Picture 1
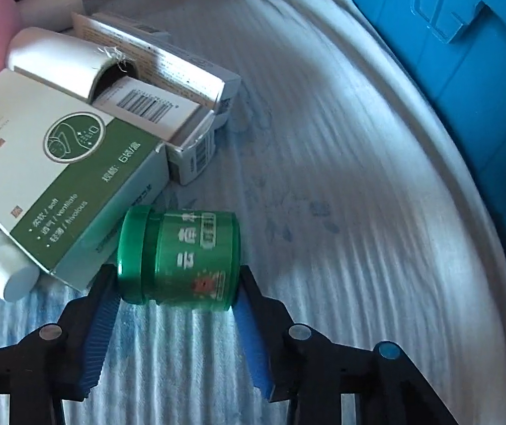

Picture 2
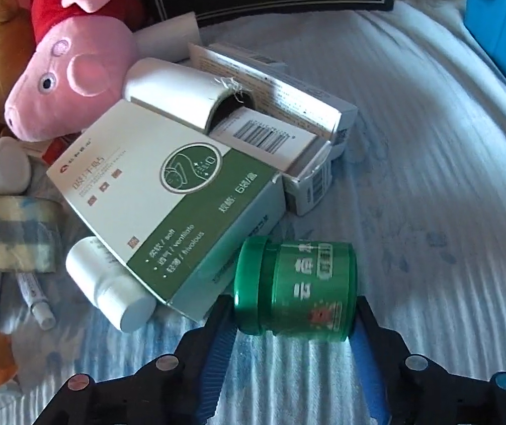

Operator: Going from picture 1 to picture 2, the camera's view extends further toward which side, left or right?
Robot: left
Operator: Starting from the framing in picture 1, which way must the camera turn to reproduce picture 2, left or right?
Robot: left
